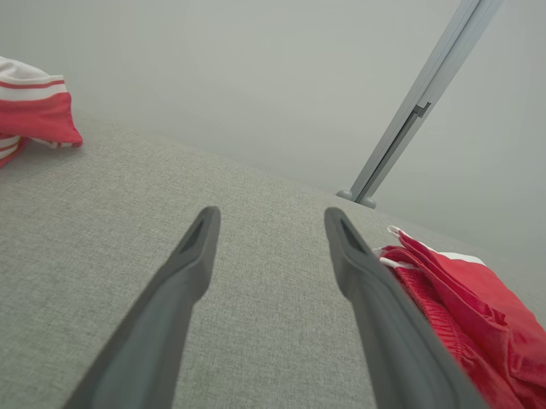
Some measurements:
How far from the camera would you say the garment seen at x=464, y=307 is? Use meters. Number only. 0.239
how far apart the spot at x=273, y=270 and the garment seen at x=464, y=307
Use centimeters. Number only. 17.1
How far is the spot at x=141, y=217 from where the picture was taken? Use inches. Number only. 9.6
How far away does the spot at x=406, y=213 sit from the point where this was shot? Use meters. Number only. 0.734
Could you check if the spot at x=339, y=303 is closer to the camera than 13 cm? no
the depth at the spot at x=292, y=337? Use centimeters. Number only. 19.7
